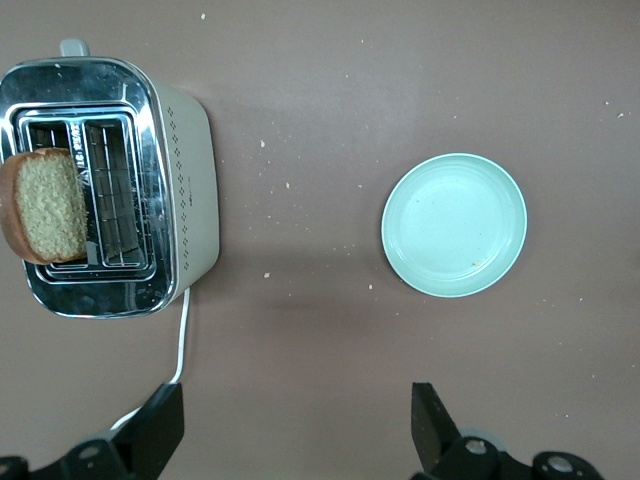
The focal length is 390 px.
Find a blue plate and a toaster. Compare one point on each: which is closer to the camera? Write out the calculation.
Blue plate: pixel (454, 217), depth ≈ 53.6 cm
Toaster: pixel (136, 135), depth ≈ 35.0 cm
Depths: 35.0 < 53.6
Closer to the camera: toaster
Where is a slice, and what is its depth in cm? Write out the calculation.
Pixel: (43, 212)
Edge pixels: (43, 149), (43, 263)
Apparent size = 263 − 149 = 114 px
Physical size ≈ 10.3 cm
Distance from the camera = focal length × physical size / apparent size = 390 × 10.3 / 114 = 35.2 cm
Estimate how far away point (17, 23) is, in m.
0.500
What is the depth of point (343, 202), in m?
0.540
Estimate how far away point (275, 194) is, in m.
0.538
